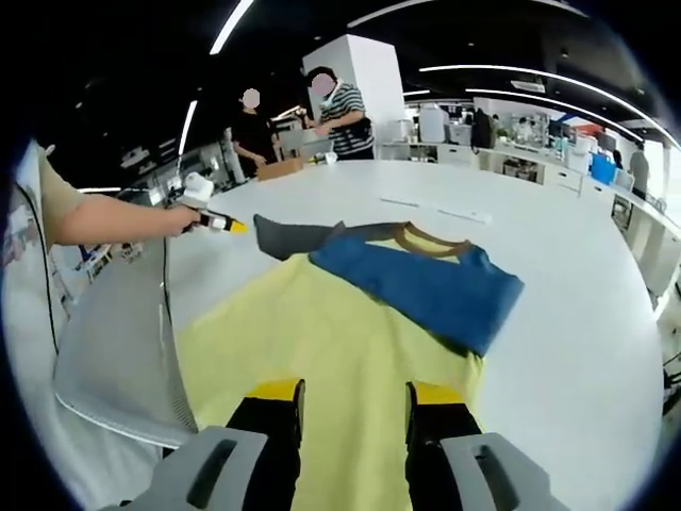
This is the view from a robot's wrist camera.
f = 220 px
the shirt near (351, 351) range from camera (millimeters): 214
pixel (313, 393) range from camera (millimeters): 181
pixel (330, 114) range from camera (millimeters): 1350
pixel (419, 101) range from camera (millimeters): 4379
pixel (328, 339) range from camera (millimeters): 231
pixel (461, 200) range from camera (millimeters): 510
